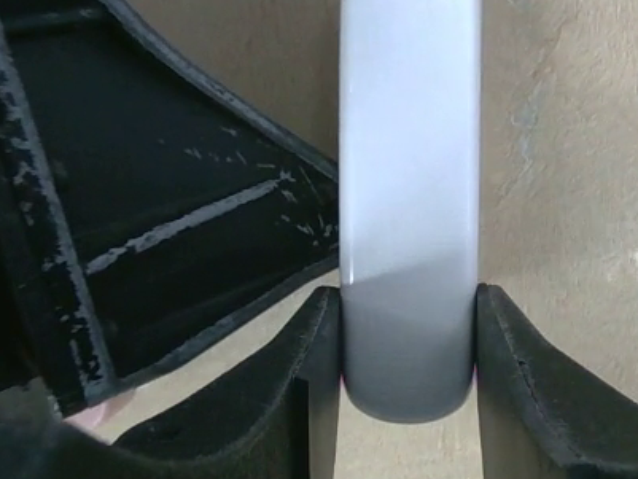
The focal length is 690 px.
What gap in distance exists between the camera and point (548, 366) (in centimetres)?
9.5

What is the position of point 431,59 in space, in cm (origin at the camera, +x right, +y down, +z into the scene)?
(2.2, -3.5, 13.2)

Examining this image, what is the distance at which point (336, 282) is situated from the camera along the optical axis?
17.9 centimetres

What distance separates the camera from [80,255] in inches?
4.70

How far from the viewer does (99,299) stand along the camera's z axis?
0.401ft

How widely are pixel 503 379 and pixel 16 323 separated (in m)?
0.073

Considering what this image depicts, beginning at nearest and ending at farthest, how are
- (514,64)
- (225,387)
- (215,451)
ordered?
(215,451) < (225,387) < (514,64)

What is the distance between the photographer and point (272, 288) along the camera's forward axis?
14.5cm

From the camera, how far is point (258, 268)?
0.471ft

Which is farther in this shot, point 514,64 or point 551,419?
point 514,64

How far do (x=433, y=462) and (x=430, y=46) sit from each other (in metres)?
0.126

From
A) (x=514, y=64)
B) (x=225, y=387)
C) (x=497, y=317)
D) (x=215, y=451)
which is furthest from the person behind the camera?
(x=514, y=64)

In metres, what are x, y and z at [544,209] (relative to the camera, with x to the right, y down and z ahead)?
(0.059, -0.008, 0.175)

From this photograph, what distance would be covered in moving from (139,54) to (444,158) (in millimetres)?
58

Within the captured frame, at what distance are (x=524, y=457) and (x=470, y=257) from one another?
5.7cm

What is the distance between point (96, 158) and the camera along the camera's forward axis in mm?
121

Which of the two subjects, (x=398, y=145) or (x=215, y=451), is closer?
(x=215, y=451)

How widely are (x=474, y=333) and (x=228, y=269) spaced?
5.0cm

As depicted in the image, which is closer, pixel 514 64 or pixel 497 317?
pixel 497 317

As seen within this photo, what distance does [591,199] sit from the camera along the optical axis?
0.562 ft

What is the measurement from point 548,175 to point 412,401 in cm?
7.3

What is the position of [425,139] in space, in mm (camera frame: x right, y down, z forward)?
(21, -20, 134)

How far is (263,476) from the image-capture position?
0.076 metres
